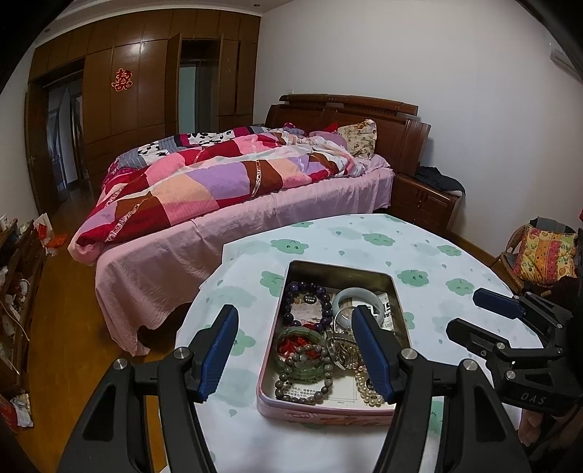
> Taking the shallow pink rectangular metal tin near [328, 409] as the closer one, how much farther is the point at [212, 150] in inches?
~35.2 inches.
> How far apart, point to point, are the point at [333, 219] and the shallow pink rectangular metal tin near [328, 409] in inches?
~16.2 inches.
> depth from camera for the point at [364, 322]
(in inches)
~3.9 inches.
> So how far away from us is the point at [121, 314] in this picture in inches?
~23.8 inches.
> Estimate the camera's range to the point at [201, 121]. (in inches)
~118.0 inches.
> In this picture, how far from the camera is the point at [251, 139] in inches?
~48.9 inches.
